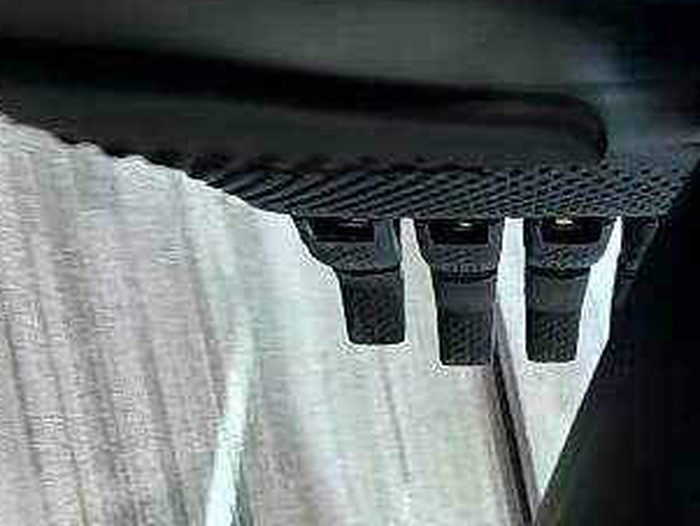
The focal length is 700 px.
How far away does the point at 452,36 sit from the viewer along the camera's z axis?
0.174ft

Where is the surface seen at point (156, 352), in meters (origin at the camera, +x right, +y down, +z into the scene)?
(-0.162, 0.079, 0.673)

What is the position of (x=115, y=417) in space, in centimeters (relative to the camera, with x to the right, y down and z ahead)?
(-18.8, 13.0, 64.6)

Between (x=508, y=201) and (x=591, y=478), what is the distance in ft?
0.138

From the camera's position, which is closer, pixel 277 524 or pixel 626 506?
pixel 626 506

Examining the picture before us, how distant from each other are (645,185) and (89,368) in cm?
61.0

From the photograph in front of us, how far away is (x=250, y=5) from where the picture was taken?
0.181 ft

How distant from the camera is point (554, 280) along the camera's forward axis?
0.522 ft

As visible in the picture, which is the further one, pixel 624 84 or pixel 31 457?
pixel 31 457

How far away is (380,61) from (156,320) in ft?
2.107

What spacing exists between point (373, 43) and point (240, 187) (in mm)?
48

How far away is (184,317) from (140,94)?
64.1cm

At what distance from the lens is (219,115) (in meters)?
0.067

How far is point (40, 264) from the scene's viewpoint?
62.1 centimetres

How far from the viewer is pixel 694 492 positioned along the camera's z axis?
56 mm

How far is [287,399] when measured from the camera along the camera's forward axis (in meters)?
0.756

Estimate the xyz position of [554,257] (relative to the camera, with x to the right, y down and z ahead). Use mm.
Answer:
(44, -1, 148)

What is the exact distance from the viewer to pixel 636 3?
4.7cm

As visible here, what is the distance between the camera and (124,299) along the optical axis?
2.161 feet
